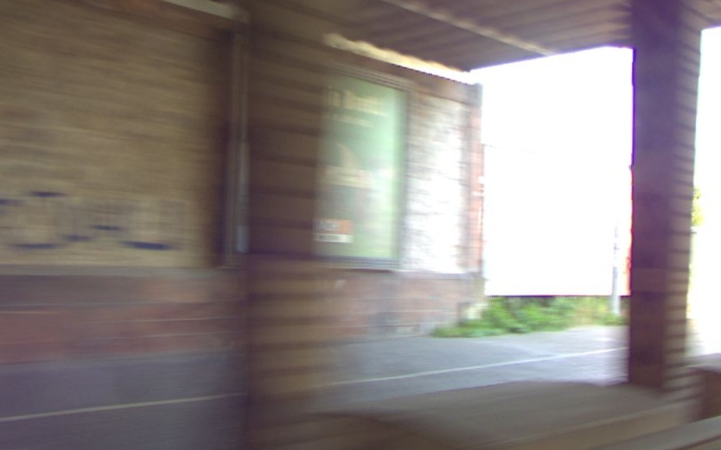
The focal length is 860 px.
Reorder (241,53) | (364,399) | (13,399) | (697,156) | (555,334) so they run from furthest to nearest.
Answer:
(555,334)
(364,399)
(13,399)
(697,156)
(241,53)

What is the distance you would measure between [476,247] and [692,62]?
9817 millimetres

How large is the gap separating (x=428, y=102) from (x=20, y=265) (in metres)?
7.78

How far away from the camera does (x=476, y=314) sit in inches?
590

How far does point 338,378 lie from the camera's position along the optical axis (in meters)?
8.94

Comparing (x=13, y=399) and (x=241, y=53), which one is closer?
(x=241, y=53)

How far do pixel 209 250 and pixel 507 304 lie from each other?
7307 mm

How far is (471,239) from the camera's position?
1538cm

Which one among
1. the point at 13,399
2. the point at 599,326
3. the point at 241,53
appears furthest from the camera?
the point at 599,326

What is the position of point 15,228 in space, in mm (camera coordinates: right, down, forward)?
(-3712, 21, 8796)

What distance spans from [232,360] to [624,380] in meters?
5.07

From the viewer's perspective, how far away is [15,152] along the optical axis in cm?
879

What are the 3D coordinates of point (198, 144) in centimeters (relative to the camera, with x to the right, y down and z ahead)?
(-205, -98, 1068)

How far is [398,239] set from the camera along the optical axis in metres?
13.6

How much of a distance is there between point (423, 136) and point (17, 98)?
7.23 meters

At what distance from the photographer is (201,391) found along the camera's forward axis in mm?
7551

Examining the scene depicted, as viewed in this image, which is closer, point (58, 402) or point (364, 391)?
point (58, 402)

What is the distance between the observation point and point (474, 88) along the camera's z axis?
1540cm

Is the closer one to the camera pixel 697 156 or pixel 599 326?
pixel 697 156

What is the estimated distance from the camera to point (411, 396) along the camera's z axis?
319 inches

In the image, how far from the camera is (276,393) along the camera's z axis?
7.85m

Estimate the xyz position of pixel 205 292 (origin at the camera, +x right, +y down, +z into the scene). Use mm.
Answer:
(-1958, 815, 10648)

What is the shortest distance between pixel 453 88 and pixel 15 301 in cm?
867
